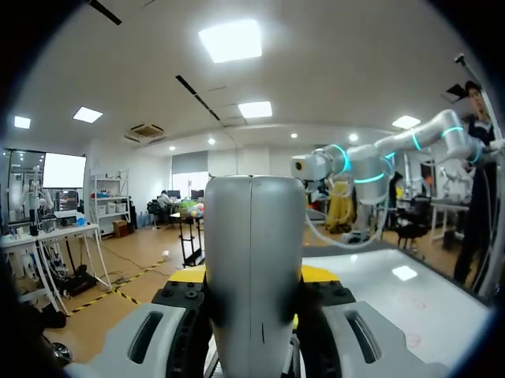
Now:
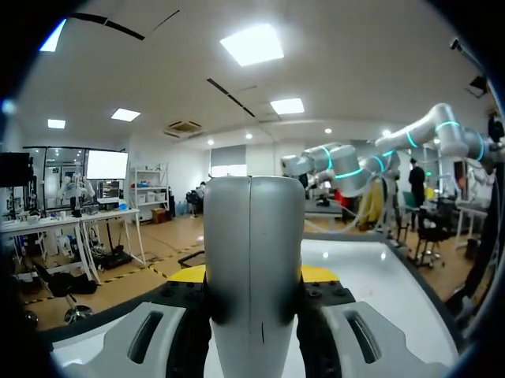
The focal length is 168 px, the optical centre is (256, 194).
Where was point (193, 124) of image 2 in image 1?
[156, 128]
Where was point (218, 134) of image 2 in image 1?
[180, 139]
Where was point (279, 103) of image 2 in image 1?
[247, 106]
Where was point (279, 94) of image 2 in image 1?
[249, 96]
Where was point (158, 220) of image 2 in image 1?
[119, 234]
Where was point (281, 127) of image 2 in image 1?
[246, 132]
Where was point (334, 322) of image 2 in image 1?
on the gripper
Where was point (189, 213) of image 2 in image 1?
[151, 224]
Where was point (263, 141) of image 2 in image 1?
[226, 146]
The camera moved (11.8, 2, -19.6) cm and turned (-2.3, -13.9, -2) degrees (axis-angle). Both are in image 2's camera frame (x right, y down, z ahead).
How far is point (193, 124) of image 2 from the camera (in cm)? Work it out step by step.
In image 1: (156, 128)
Lens distortion: too large to triangulate
Depth ≈ 381.0 cm
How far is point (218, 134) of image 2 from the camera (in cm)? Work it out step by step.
In image 1: (180, 139)
Lens distortion: too large to triangulate
Depth ≈ 450.7 cm
